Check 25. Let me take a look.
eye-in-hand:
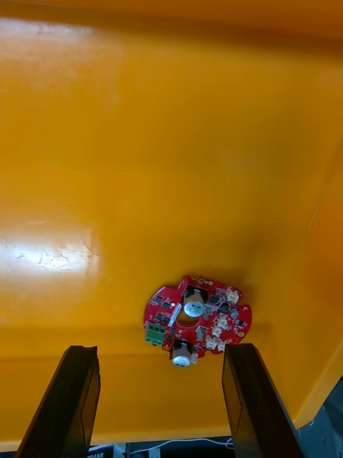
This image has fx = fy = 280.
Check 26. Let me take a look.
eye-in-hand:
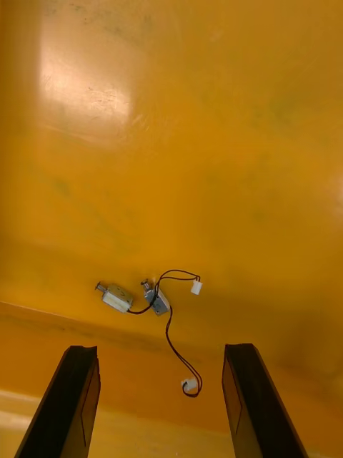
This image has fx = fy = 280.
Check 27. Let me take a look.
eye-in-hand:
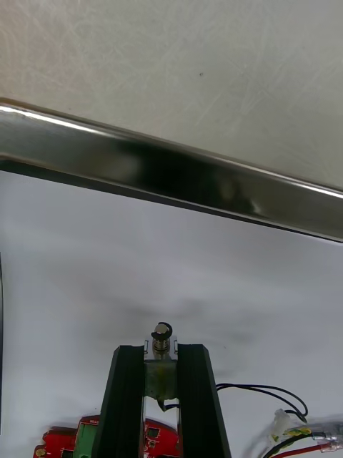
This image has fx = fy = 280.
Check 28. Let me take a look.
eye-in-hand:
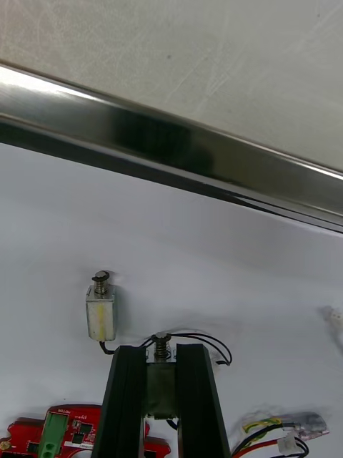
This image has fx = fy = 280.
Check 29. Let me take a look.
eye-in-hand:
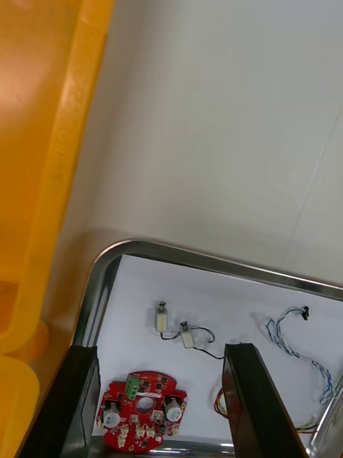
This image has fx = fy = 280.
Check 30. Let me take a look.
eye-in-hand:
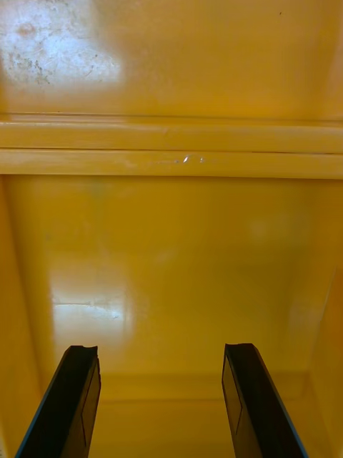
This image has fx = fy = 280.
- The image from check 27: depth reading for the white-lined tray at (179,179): 0.064 m
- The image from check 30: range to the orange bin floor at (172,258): 0.261 m
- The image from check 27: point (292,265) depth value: 0.108 m
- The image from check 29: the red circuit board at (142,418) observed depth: 0.292 m
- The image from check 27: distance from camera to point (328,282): 0.112 m
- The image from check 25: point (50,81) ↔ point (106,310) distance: 0.174 m
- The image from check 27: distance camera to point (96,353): 0.124 m
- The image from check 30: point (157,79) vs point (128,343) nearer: Point (157,79)
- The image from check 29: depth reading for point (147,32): 0.220 m
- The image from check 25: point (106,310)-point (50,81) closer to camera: Point (50,81)
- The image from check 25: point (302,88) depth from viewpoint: 0.162 m
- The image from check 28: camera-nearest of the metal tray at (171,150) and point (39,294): The metal tray at (171,150)
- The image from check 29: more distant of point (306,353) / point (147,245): Point (306,353)
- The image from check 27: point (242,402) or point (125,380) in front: Point (125,380)
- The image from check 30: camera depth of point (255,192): 0.242 m
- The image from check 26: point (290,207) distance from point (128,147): 0.118 m
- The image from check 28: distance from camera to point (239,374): 0.140 m
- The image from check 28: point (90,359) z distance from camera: 0.130 m
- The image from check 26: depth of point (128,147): 0.182 m
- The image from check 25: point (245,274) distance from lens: 0.230 m
